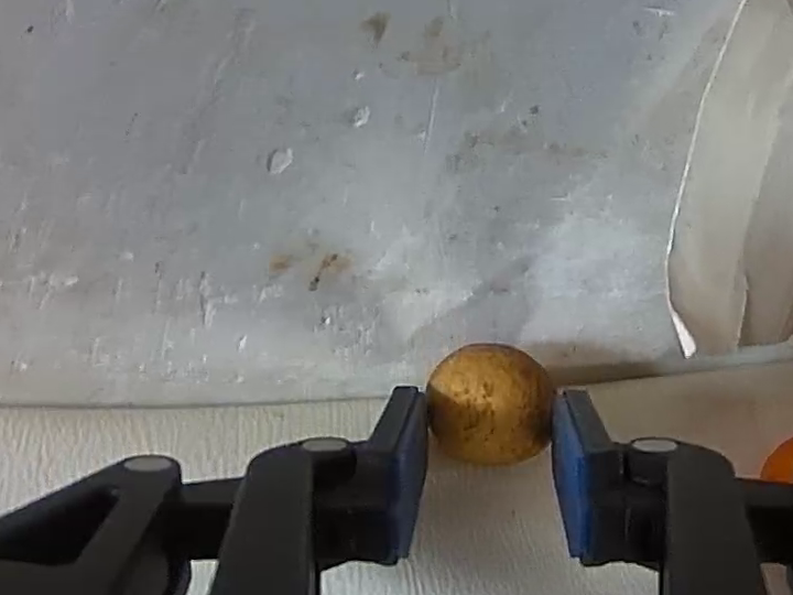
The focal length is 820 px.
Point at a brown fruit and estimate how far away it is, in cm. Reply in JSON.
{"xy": [489, 419], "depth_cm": 15.7}
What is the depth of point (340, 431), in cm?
16.3
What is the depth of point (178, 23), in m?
0.10
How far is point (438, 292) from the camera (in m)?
0.16
